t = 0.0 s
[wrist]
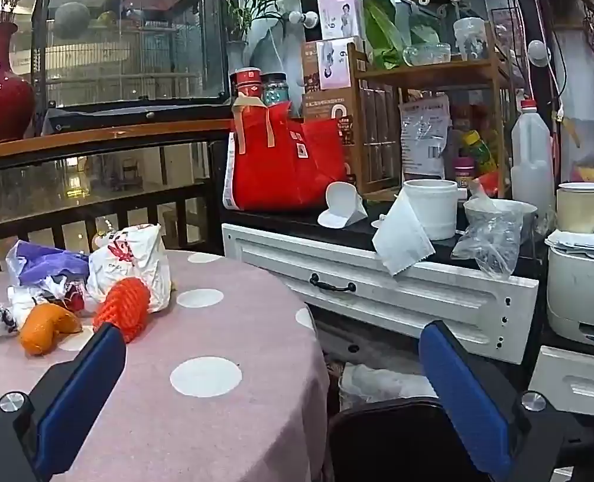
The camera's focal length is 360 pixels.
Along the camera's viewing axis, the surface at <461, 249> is 52.3 centimeters out.
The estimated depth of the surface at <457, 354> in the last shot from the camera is 9.1 centimeters.
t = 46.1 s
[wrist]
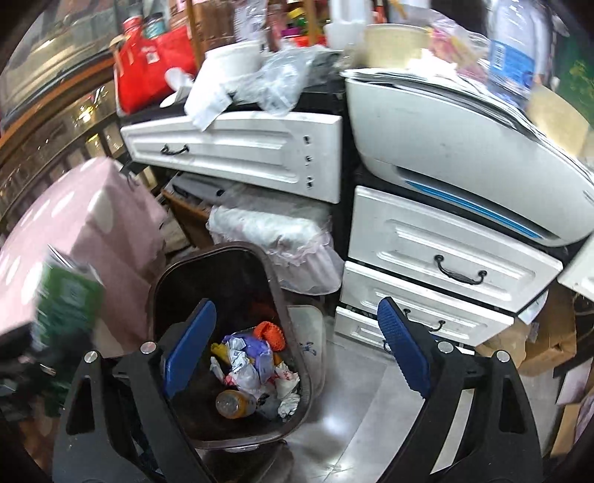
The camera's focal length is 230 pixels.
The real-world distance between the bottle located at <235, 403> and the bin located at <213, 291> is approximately 22.8 centimeters.
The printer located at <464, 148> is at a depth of 18.2 centimeters.
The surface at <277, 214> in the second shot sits 49.4 centimeters from the camera.
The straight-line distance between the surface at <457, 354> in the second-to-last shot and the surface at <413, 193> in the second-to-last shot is 55.7 centimeters.
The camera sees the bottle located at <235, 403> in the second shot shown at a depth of 34.2 centimeters.
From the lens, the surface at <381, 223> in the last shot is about 36.1 centimeters away.
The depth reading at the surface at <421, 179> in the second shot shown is 26.3 centimeters.
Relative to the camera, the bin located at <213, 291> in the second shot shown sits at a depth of 42.9 centimeters.
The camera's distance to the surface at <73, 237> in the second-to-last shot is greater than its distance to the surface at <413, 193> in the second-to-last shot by 62.6 centimeters.
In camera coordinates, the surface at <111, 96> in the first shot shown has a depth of 93.6 centimeters.
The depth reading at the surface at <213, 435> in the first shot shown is 25.8 centimeters.
